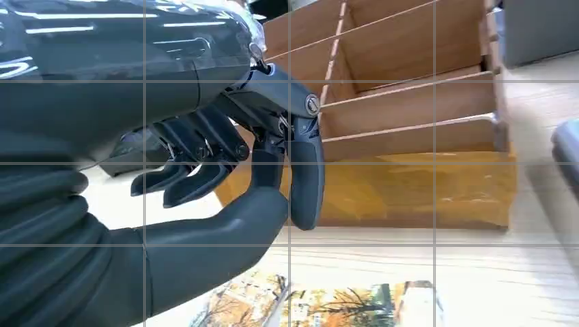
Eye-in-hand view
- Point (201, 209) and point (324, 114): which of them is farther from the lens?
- Point (201, 209)
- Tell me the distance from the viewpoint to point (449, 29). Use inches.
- About 7.8 inches
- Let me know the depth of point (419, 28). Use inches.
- About 8.1 inches
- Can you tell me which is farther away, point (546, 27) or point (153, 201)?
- Point (153, 201)
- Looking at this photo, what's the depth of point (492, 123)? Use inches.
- About 5.2 inches
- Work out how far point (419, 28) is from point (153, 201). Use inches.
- About 14.0 inches
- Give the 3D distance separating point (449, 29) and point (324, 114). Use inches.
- About 4.1 inches
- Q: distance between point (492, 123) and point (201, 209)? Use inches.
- About 10.6 inches
